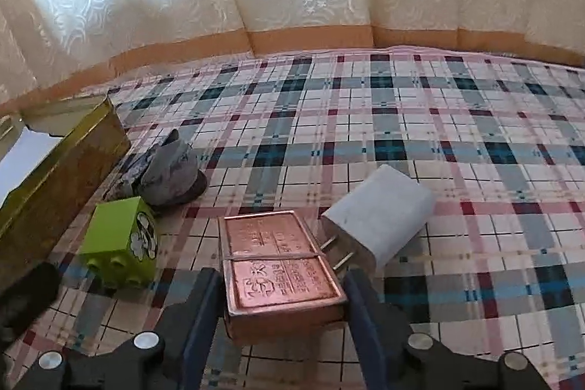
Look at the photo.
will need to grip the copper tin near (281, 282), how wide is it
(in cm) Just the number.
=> 3.8
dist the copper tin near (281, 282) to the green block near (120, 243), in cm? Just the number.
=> 8.8
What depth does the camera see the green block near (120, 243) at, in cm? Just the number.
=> 15.1
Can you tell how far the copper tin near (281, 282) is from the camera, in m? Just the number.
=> 0.115
